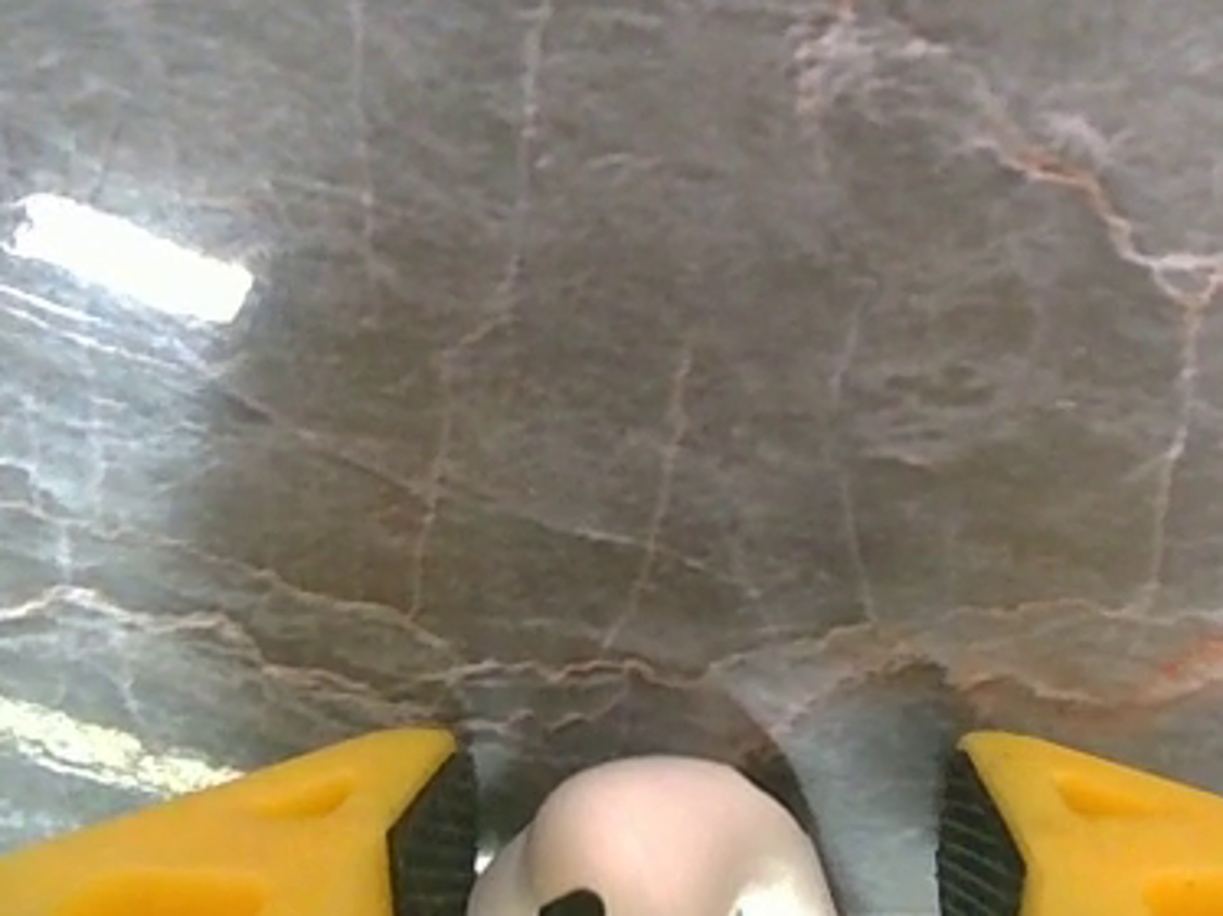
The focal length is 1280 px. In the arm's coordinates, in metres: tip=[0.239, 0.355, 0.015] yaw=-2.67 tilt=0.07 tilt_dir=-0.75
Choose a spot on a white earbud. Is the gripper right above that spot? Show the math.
White earbud: at (606, 907)
Where the gripper would land: (708, 791)
Offset right in the picture ~ -0.006 m
Offset up in the picture ~ 0.003 m
Picture right, in the arm's axes = (cos(yaw), sin(yaw)) = (cos(-2.67), sin(-2.67)) = (-0.891, -0.454)
Picture up, in the arm's axes = (-sin(yaw), cos(yaw)) = (0.454, -0.891)
Move = offset right * picture right + offset up * picture up = -0.006 * (-0.891, -0.454) + 0.003 * (0.454, -0.891) = (0.007, 0.000) m
New position = tip + move = (0.239, 0.355) + (0.007, 0.000) = (0.246, 0.355) m
Distance to move = sqrt(0.007**2 + 0.000**2) = 0.007 m
Lined up (within 0.02 m)? 0.007 < 0.02, so yes
